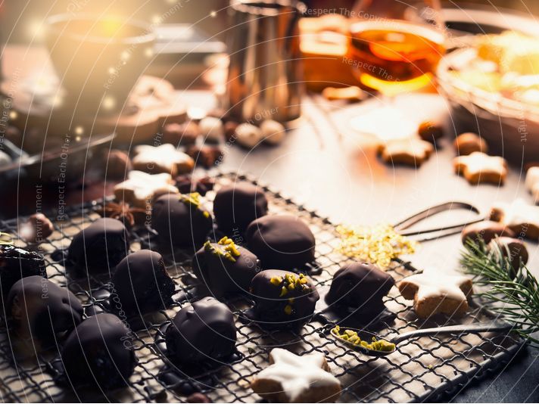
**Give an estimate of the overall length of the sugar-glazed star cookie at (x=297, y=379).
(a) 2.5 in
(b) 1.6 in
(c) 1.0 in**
b

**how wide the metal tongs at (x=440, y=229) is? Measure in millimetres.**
20 mm

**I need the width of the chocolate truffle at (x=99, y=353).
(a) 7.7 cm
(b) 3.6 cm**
b

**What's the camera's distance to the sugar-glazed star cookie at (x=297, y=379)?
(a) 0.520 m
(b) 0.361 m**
a

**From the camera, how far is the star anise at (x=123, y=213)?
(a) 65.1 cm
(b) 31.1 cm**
a

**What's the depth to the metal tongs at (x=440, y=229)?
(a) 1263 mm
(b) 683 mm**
b

